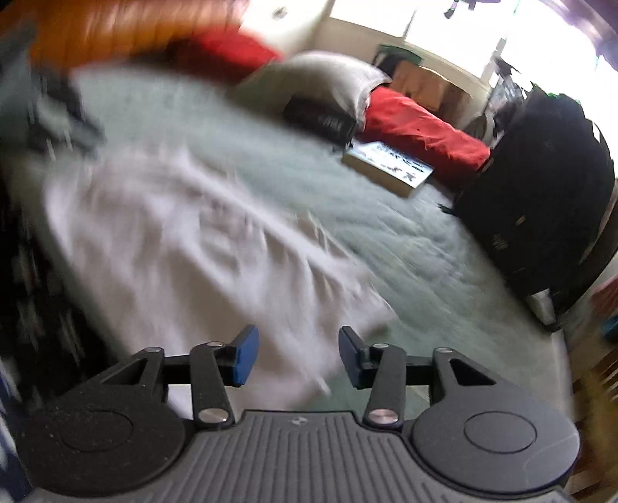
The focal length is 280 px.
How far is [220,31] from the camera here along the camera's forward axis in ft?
3.261

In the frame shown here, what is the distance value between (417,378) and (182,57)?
55.90 inches

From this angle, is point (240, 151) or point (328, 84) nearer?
point (240, 151)

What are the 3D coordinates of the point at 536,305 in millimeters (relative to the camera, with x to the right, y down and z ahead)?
(547, 91, 492)

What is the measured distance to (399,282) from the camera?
377 mm

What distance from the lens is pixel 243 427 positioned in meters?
0.054

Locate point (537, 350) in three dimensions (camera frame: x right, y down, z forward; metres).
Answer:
(0.446, 0.158, 0.383)

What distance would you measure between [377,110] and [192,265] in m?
0.891

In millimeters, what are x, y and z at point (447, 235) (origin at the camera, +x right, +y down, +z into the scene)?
(307, -63, 541)

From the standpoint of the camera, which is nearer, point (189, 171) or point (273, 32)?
point (189, 171)

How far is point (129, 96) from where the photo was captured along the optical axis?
1.994 feet

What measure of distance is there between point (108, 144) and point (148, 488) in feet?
1.847

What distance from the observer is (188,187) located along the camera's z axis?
0.380 metres

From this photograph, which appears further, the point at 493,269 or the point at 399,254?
the point at 493,269

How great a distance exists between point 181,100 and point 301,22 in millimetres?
2147

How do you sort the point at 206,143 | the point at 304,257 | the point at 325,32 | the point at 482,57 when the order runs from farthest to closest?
the point at 325,32
the point at 482,57
the point at 206,143
the point at 304,257

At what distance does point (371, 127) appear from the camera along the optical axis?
82.1cm

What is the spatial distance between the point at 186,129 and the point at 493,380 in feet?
2.081

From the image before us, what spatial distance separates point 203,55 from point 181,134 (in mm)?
765

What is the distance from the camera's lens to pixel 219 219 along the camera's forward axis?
0.351 meters

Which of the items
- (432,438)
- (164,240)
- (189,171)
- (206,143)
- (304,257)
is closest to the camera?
(432,438)

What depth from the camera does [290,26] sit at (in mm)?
1862

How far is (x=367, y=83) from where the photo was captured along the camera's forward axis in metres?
0.889
